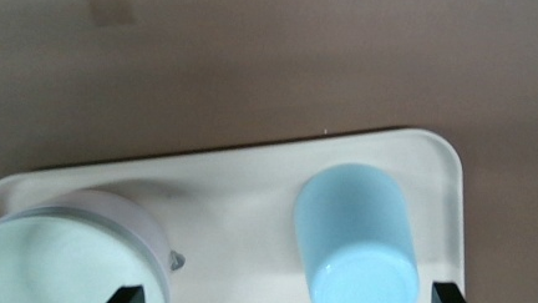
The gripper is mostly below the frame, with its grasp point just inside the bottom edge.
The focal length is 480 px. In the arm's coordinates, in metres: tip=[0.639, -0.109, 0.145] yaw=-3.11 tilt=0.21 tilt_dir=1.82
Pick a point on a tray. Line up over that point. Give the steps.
Tray: pixel (232, 191)
Spot straight below the gripper: (293, 135)
Error right in the picture ≈ -0.042 m
Error up in the picture ≈ -0.037 m
Picture right, in the arm's axes = (cos(yaw), sin(yaw)) = (cos(-3.11), sin(-3.11)) = (-1.000, -0.032)
Picture up, in the arm's axes = (-sin(yaw), cos(yaw)) = (0.032, -1.000)
Move = error right × picture right + error up × picture up = -0.042 × (-1.000, -0.032) + (-0.037) × (0.032, -1.000) = (0.041, 0.038) m
Goal = tip + move = (0.639, -0.109) + (0.041, 0.038) = (0.680, -0.071) m
Length of the move = √(0.041² + 0.038²) = 0.056 m
Lined up before moving (within 0.02 m)? 0.056 ≥ 0.02, so no
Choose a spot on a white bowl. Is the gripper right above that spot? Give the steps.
White bowl: pixel (45, 287)
Spot straight below the gripper: (293, 135)
Error right in the picture ≈ -0.161 m
Error up in the picture ≈ -0.086 m
Picture right, in the arm's axes = (cos(yaw), sin(yaw)) = (cos(-3.11), sin(-3.11)) = (-1.000, -0.032)
Picture up, in the arm's axes = (-sin(yaw), cos(yaw)) = (0.032, -1.000)
Move = error right × picture right + error up × picture up = -0.161 × (-1.000, -0.032) + (-0.086) × (0.032, -1.000) = (0.158, 0.091) m
Goal = tip + move = (0.639, -0.109) + (0.158, 0.091) = (0.797, -0.018) m
Length of the move = √(0.158² + 0.091²) = 0.182 m
Lined up (within 0.02 m)? 0.182 ≥ 0.02, so no
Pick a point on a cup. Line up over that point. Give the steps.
Cup: pixel (354, 247)
Spot straight below the gripper: (293, 135)
Error right in the picture ≈ 0.031 m
Error up in the picture ≈ -0.033 m
Picture right, in the arm's axes = (cos(yaw), sin(yaw)) = (cos(-3.11), sin(-3.11)) = (-1.000, -0.032)
Picture up, in the arm's axes = (-sin(yaw), cos(yaw)) = (0.032, -1.000)
Move = error right × picture right + error up × picture up = 0.031 × (-1.000, -0.032) + (-0.033) × (0.032, -1.000) = (-0.032, 0.032) m
Goal = tip + move = (0.639, -0.109) + (-0.032, 0.032) = (0.607, -0.077) m
Length of the move = √((-0.032)² + 0.032²) = 0.045 m
Lined up before moving (within 0.02 m)? 0.045 ≥ 0.02, so no
